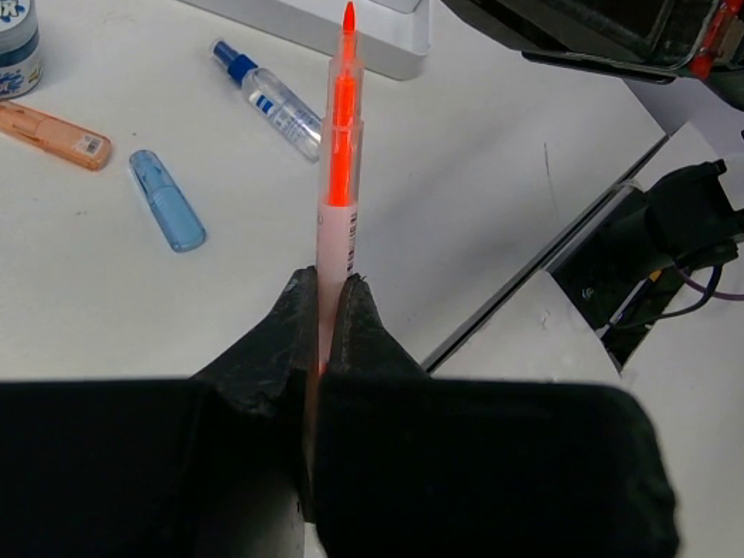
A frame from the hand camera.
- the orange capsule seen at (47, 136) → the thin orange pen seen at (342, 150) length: 0.347 metres
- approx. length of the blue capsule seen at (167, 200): 0.086 metres
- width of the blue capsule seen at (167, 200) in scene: 0.025 metres
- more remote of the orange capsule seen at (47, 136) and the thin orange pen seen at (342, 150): the orange capsule
